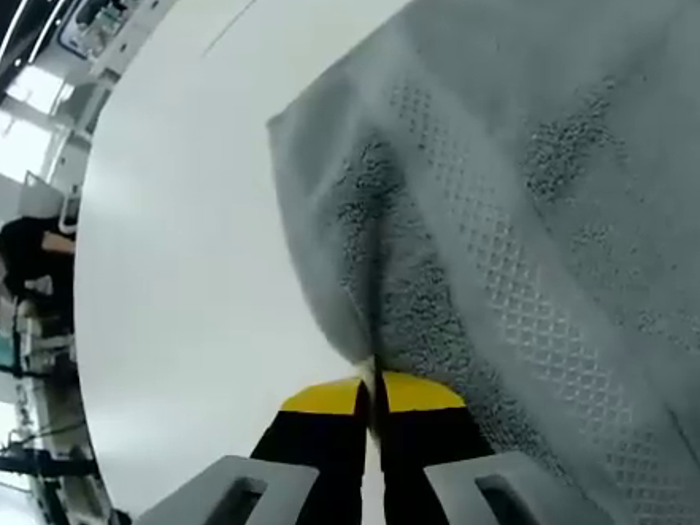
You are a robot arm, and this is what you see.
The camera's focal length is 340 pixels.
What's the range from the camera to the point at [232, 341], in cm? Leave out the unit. 18.5
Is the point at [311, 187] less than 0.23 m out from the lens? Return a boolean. true
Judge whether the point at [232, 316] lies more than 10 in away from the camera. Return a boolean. false
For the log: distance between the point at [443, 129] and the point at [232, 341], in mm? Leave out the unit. 158
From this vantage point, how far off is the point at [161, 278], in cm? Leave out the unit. 24.9
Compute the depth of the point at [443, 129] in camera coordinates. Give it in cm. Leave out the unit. 12.8
